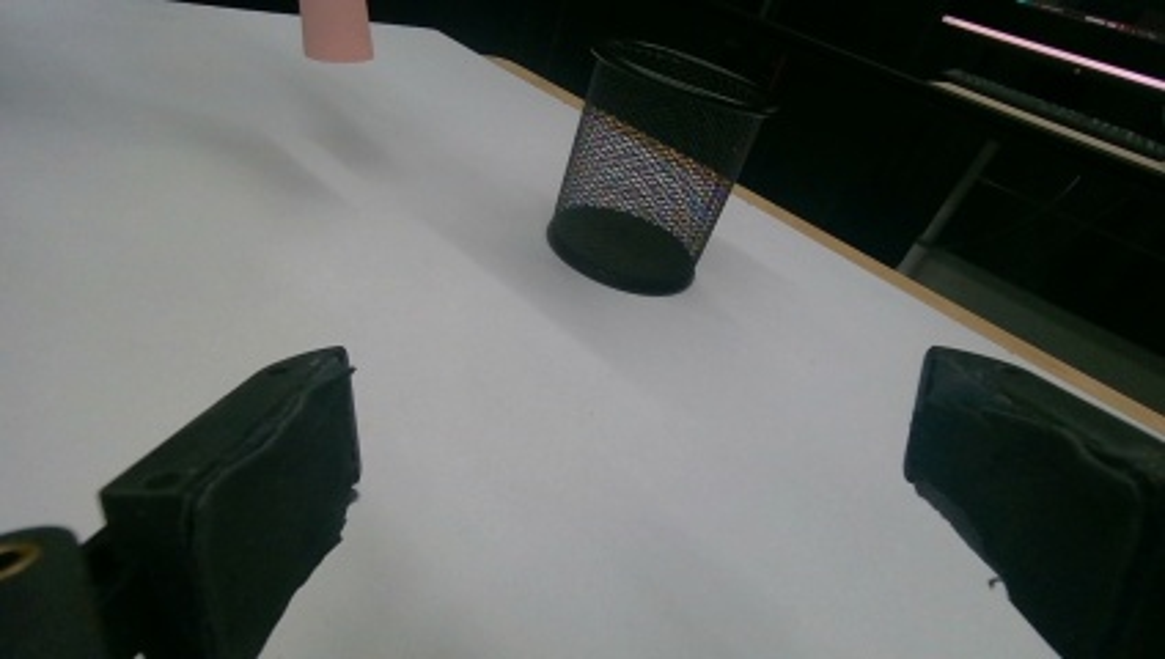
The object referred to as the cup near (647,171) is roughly 0.129 metres long.
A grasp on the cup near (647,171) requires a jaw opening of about 0.077 metres.
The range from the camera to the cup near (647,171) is 0.263 metres.
